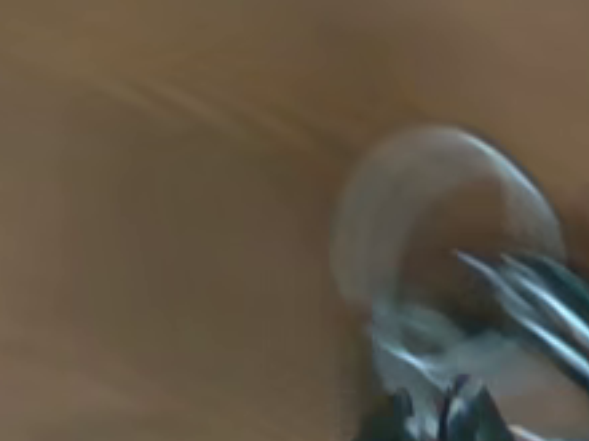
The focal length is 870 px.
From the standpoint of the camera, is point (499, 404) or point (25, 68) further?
point (25, 68)

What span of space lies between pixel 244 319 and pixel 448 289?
117 mm

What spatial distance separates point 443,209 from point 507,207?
0.114ft

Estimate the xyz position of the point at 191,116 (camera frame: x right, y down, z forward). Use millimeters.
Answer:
(-62, -65, 547)

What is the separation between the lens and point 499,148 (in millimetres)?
450

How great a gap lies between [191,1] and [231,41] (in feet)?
0.16

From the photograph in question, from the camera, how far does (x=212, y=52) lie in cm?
55.4

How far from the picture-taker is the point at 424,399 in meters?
0.43

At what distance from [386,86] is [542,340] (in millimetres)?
169

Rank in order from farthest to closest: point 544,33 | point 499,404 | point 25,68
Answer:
point 25,68 > point 544,33 > point 499,404

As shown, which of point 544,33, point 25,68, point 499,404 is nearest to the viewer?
point 499,404

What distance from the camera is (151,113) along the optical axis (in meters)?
0.56

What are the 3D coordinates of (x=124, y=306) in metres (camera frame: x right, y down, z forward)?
(-0.097, 0.049, 0.530)

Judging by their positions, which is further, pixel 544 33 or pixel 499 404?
pixel 544 33

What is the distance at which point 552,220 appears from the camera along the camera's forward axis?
1.404 feet

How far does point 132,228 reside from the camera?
54.4 cm

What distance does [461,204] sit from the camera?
17.80 inches

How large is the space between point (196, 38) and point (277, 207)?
13.5 cm

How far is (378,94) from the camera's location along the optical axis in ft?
1.61

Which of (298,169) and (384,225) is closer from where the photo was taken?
(384,225)

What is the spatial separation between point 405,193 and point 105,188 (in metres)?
0.20

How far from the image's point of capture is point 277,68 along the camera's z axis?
528mm

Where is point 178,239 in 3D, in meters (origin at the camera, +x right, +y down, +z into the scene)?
(-0.066, 0.010, 0.527)
